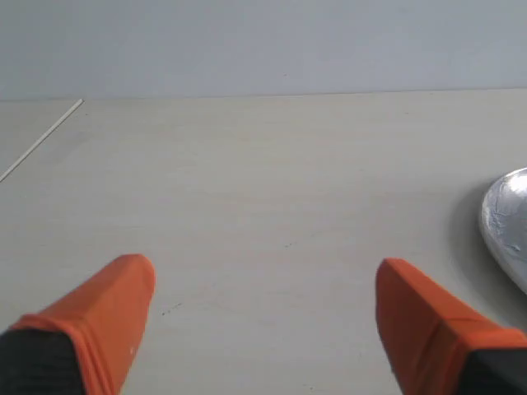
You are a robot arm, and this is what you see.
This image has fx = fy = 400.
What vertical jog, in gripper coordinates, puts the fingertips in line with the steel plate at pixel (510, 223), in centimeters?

The gripper should go 9.4 cm down.

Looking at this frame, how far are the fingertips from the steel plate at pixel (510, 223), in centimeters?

About 33.1 cm straight-line.

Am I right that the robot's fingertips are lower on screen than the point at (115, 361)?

No.

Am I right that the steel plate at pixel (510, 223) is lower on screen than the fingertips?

No.

